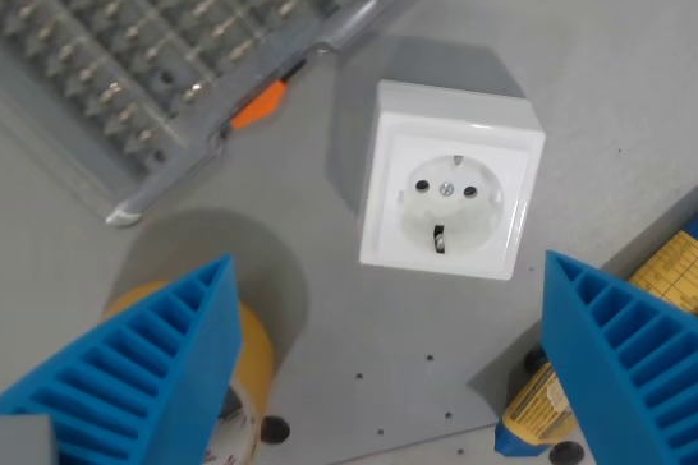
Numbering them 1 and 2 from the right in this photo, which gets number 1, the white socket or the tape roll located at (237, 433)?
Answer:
the white socket
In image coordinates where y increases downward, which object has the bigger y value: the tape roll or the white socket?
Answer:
the tape roll
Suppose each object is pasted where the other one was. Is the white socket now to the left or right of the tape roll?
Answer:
left
